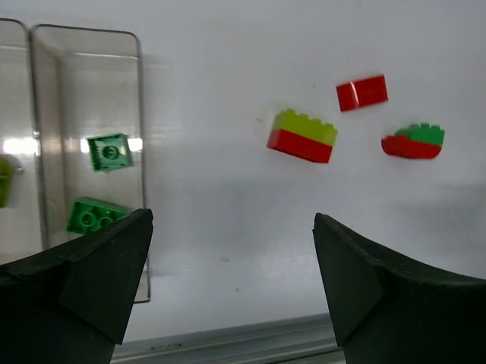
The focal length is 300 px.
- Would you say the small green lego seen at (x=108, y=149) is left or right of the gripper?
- Left.
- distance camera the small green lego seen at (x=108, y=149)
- 280 millimeters.
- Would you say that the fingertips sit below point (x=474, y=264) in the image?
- No.
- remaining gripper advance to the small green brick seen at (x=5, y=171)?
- 95 millimeters.
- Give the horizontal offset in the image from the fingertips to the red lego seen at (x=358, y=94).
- Right by 136 millimeters.
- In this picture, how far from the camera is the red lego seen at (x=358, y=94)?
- 338 millimeters.
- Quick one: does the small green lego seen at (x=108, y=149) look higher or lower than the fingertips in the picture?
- Higher.
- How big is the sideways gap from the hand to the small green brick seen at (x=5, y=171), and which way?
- Left by 210 millimeters.
